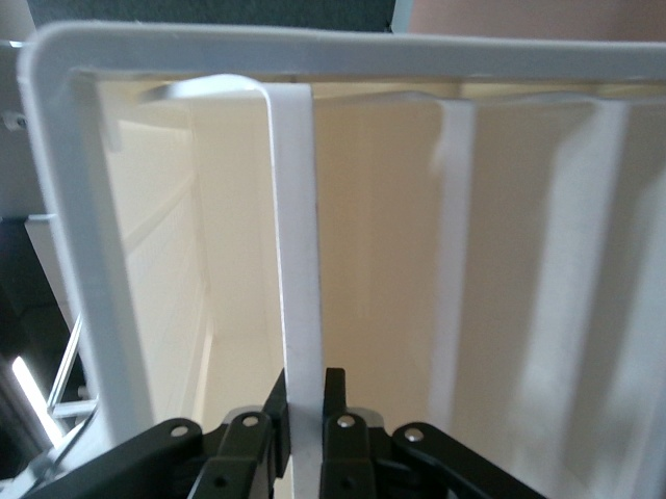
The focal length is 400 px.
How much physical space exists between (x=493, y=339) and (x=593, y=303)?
5.3cm

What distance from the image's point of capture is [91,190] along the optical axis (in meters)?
0.126

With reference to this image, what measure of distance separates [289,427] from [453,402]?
11.3 cm

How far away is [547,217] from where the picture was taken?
19.2 cm

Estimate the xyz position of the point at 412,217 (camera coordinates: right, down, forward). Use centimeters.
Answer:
(3.3, -1.6, 17.4)

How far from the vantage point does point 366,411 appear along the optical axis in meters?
0.135

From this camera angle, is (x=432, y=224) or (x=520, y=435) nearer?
(x=432, y=224)

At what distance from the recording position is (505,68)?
14.1 centimetres

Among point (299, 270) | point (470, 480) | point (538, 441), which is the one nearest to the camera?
point (470, 480)

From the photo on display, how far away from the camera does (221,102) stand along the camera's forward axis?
6.74 inches

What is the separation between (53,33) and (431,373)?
0.196 meters

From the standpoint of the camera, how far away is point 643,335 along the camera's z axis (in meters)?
0.223

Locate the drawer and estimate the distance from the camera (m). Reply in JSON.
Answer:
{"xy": [299, 261], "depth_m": 0.118}

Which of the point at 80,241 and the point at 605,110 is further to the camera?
the point at 605,110

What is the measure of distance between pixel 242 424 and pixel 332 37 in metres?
0.122

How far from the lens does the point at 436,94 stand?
15.5cm

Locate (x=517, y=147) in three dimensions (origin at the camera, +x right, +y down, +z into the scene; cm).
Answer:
(8.0, -4.7, 17.6)

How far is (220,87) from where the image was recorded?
0.124m
